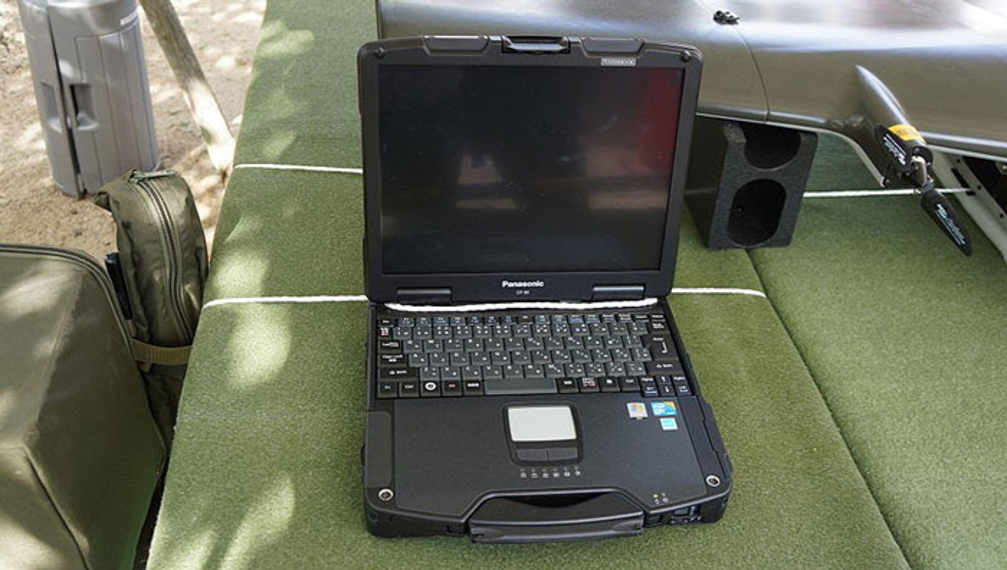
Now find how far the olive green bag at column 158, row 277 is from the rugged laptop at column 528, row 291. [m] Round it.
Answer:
I'd say 0.4 m.
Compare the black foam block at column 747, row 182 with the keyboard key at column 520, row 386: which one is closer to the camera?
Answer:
The keyboard key is nearer the lens.
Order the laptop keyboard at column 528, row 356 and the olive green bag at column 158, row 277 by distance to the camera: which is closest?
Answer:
The laptop keyboard, by the look of it.
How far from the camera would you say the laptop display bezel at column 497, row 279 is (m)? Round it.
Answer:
Around 1.4 m.
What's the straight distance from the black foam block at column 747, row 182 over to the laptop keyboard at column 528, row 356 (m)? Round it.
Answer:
0.3 m
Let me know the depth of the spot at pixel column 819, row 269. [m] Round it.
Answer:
The camera is 1.5 m from the spot at pixel column 819, row 269.
